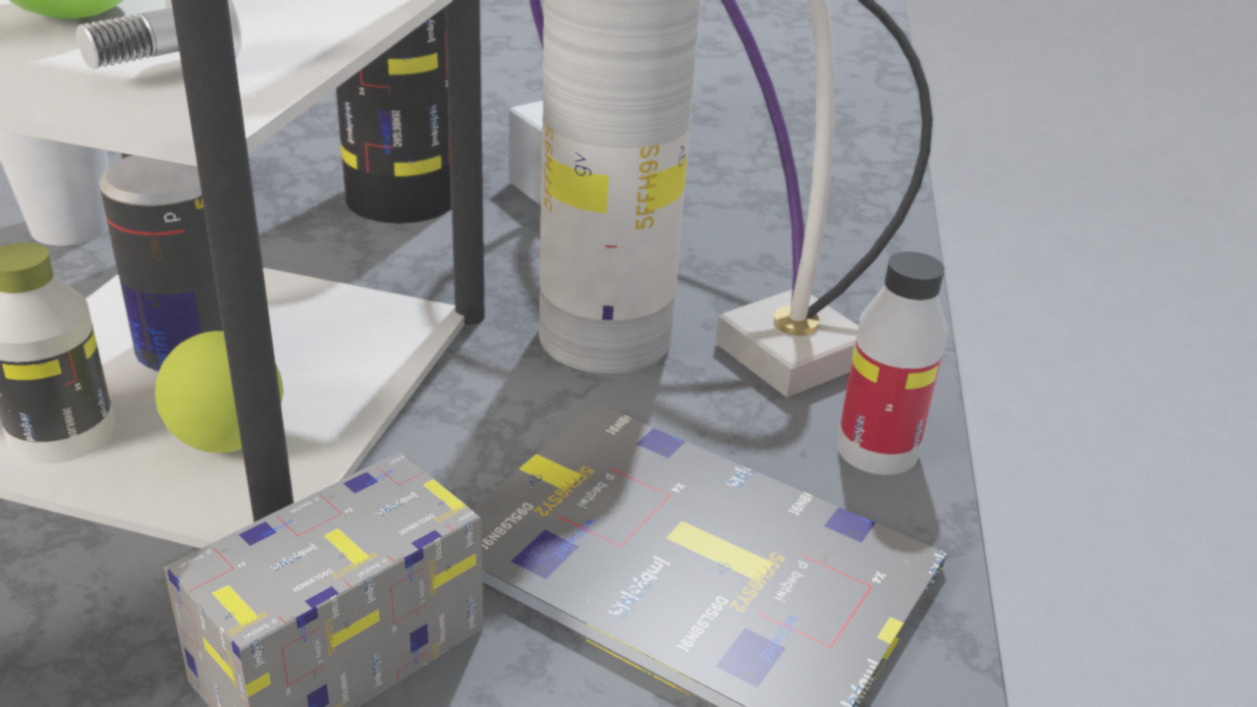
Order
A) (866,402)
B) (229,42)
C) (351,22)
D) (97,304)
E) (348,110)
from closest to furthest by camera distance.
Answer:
1. (229,42)
2. (351,22)
3. (866,402)
4. (97,304)
5. (348,110)

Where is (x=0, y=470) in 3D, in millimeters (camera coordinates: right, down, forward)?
(-338, 63, 650)

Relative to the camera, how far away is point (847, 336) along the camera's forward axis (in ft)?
2.537

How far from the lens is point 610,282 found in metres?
0.731

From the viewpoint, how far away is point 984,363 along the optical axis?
2467 mm

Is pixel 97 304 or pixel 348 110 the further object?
pixel 348 110

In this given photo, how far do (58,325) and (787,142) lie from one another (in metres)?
0.435

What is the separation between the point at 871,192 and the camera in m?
1.008

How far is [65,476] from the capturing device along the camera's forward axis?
649mm

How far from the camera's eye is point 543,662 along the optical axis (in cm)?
56.9

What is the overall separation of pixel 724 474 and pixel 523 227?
330 mm

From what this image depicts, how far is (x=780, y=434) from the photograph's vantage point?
2.380 ft

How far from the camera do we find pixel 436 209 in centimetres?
92.7

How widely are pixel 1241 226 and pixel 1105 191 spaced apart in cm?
33.8

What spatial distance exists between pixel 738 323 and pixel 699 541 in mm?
196

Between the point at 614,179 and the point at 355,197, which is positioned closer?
the point at 614,179

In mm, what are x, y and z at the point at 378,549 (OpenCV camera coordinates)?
(-108, 85, 522)
